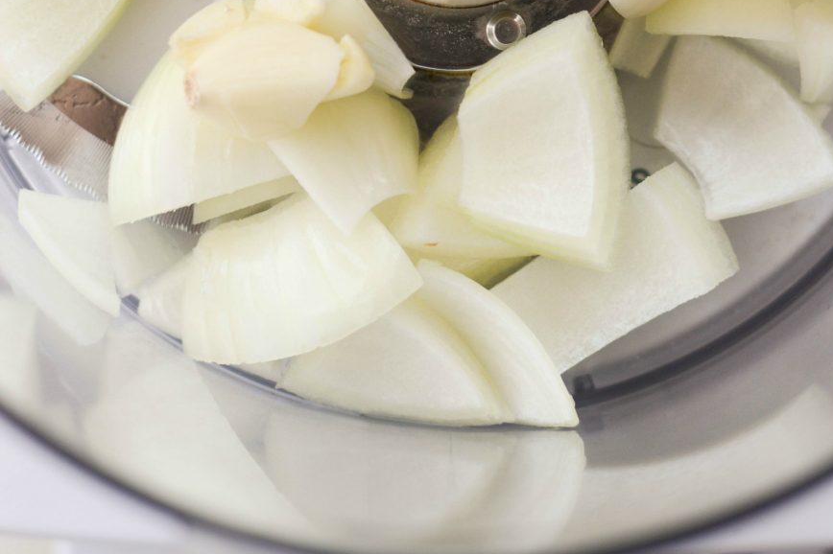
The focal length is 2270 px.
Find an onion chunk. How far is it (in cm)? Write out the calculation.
Position in the image: (741, 131)
Opposite edges: (670, 60), (807, 196)
Size in pixels = sqrt((807 - 670)^2 + (196 - 60)^2) = 193 px
Actual size: about 3.2 cm
Depth = focal length * actual size / size in pixels = 2270 * 3.2 / 193 = 37.6 cm
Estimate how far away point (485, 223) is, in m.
0.366
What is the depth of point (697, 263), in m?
0.377
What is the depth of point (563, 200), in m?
0.361
